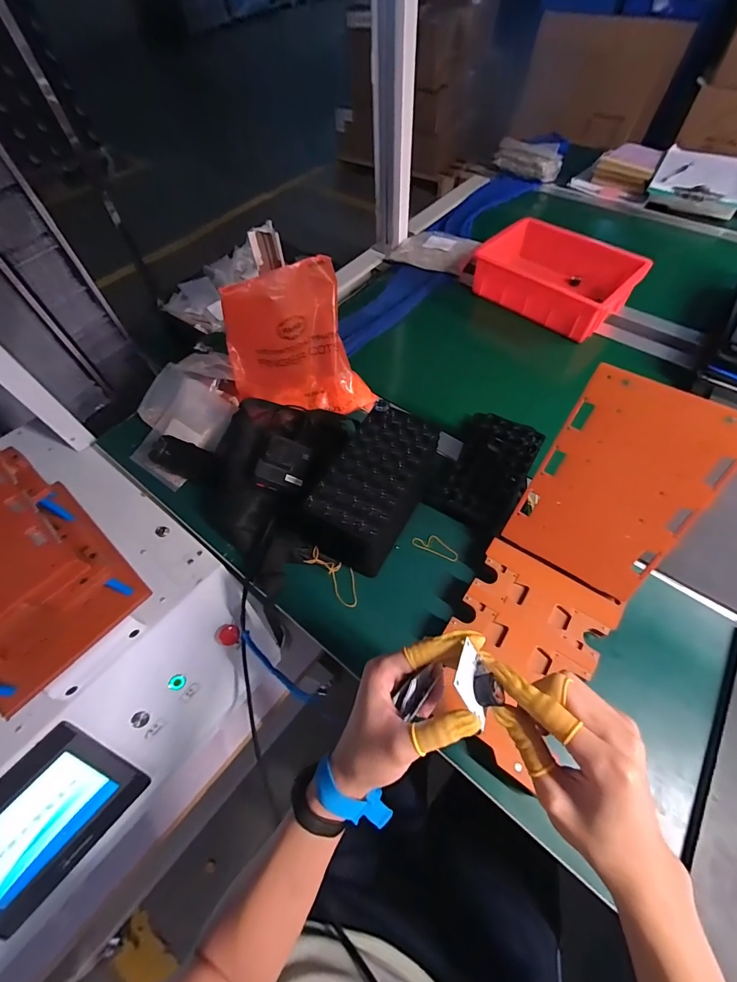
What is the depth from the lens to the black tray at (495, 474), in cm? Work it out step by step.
Edges: (508, 419), (464, 524)
Real size parallel to the image plane ≈ 17.9 cm
Apparent size = √((508 - 464)² + (524 - 419)²) = 114 px
Focal length ≈ 390 px
Distance from the camera = focal length · real size / apparent size = 390 · 17.9 / 114 = 61.2 cm
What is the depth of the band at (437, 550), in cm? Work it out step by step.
Edges: (411, 539), (458, 559)
Real size parallel to the image plane ≈ 7.5 cm
Apparent size = √((458 - 411)² + (559 - 539)²) = 51 px
Distance from the camera = focal length · real size / apparent size = 390 · 7.5 / 51 = 57.4 cm
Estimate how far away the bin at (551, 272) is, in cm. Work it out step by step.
Edges: (475, 252), (624, 304)
Real size parallel to the image plane ≈ 32.8 cm
Apparent size = √((624 - 475)² + (304 - 252)²) = 158 px
Distance from the camera = focal length · real size / apparent size = 390 · 32.8 / 158 = 81.0 cm
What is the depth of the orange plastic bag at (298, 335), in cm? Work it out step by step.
Edges: (294, 263), (344, 415)
Real size parallel to the image plane ≈ 25.6 cm
Apparent size = √((344 - 294)² + (415 - 263)²) = 160 px
Distance from the camera = focal length · real size / apparent size = 390 · 25.6 / 160 = 62.4 cm
